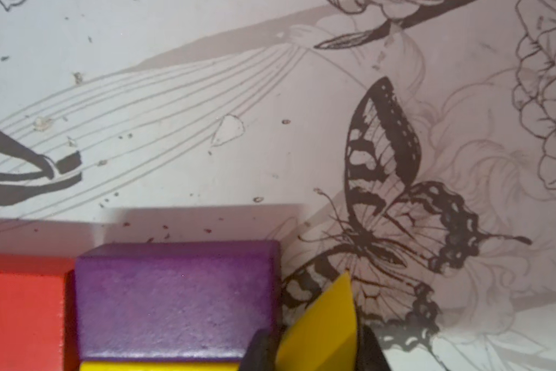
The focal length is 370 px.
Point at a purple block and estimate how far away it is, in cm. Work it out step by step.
Location: (170, 300)
Edges: (76, 303), (277, 300)
Size in pixels = sqrt((277 - 76)^2 + (303 - 300)^2) = 201 px
True size ≈ 6.0 cm
Distance from the camera = focal length * true size / size in pixels = 370 * 6.0 / 201 = 11.0 cm
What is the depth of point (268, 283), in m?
0.105
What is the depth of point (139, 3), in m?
0.120
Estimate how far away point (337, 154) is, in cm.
11.7
